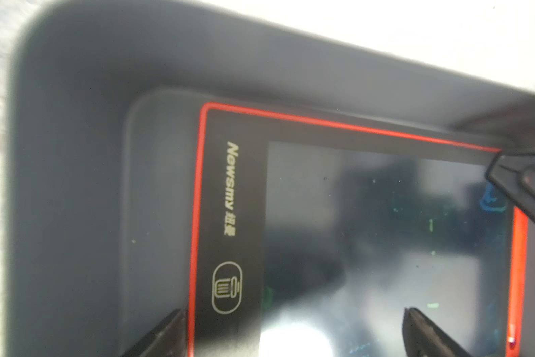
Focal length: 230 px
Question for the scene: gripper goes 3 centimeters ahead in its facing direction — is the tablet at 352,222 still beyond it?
yes

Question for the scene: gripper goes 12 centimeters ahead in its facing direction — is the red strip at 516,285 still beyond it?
no

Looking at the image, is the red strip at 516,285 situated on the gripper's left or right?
right

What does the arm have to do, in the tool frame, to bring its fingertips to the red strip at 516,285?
right by 17.0 centimeters, down by 5.3 centimeters, forward by 6.2 centimeters

